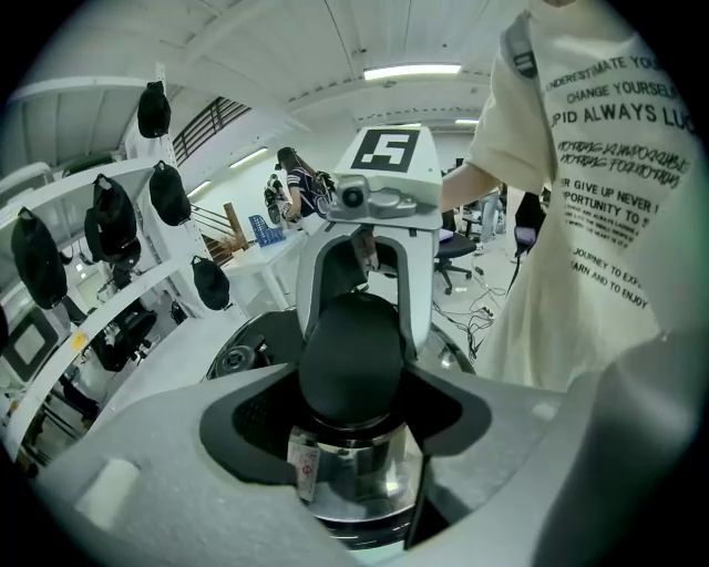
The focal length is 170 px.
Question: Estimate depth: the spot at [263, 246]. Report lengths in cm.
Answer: 147.0 cm

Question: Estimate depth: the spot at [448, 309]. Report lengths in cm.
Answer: 133.7 cm

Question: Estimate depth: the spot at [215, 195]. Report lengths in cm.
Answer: 372.9 cm

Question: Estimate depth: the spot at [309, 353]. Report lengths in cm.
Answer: 10.1 cm

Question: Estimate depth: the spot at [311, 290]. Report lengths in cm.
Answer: 12.6 cm

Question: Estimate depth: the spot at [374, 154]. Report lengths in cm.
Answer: 12.3 cm

